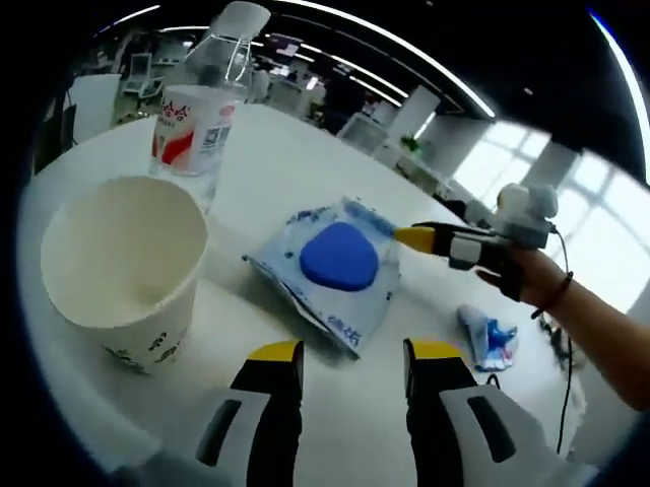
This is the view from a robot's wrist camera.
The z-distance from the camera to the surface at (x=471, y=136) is 3.74 metres.
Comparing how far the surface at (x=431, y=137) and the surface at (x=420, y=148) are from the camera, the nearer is the surface at (x=420, y=148).
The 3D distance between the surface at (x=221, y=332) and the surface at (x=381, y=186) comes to 0.53 metres.
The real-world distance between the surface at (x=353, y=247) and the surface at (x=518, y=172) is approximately 3.62 metres.
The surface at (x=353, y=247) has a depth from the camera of 0.24 metres.
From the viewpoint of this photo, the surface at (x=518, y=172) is 2.40 metres away.
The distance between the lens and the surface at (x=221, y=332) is 0.11 metres.
